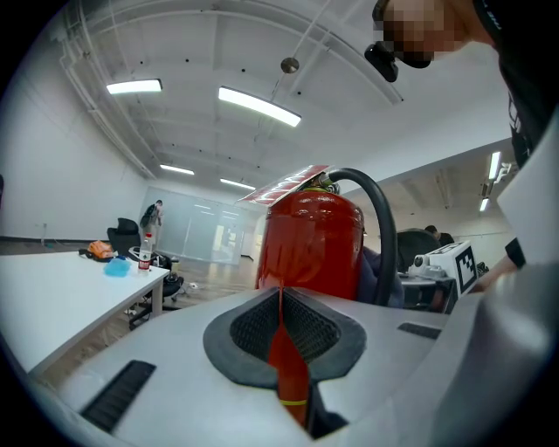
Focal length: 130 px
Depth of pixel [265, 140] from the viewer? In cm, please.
It's about 329 cm away.
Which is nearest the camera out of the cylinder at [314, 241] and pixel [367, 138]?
Pretty sure it's the cylinder at [314, 241].
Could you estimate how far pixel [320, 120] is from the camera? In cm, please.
I'd say 237 cm.
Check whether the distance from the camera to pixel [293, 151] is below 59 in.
No
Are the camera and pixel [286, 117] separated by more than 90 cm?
Yes
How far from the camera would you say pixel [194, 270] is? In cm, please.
About 320 cm.
